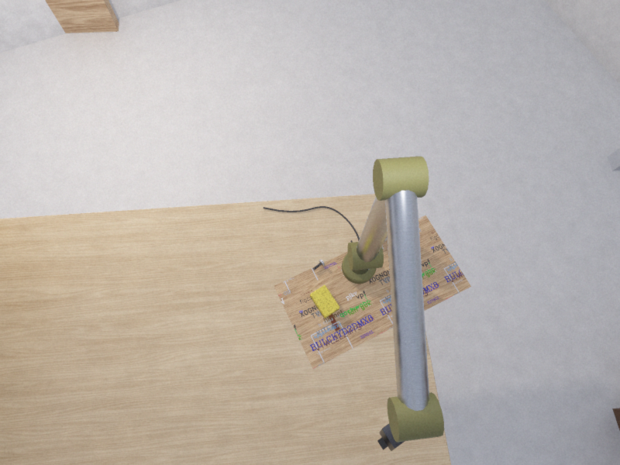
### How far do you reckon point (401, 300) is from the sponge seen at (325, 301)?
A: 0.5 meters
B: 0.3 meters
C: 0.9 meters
A

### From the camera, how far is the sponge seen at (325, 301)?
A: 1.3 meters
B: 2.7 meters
A

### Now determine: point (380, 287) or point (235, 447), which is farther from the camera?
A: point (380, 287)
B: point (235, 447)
A

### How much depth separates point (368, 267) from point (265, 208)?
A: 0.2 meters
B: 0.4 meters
A

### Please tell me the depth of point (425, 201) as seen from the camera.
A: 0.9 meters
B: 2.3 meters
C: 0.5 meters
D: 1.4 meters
B

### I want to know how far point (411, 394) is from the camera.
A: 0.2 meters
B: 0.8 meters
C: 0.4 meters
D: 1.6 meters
B

